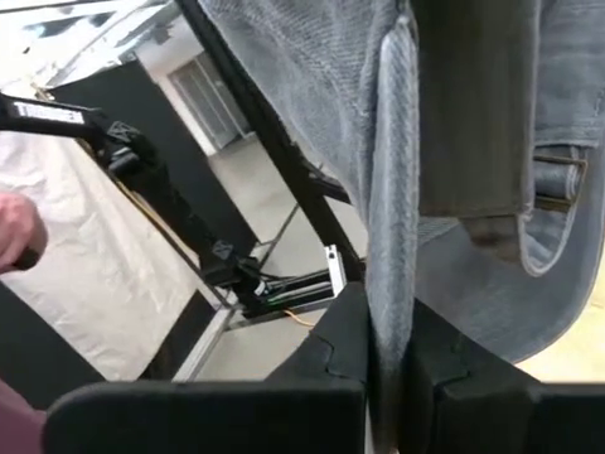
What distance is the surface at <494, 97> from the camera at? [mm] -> Roughly 101 mm.
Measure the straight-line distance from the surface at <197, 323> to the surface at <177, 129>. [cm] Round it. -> Roughly 142 cm.
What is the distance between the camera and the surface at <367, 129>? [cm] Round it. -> Roughly 8 cm.
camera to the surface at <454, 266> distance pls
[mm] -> Roughly 147 mm.
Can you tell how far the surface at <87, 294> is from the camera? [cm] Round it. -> Roughly 211 cm.
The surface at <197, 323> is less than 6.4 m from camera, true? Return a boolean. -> True
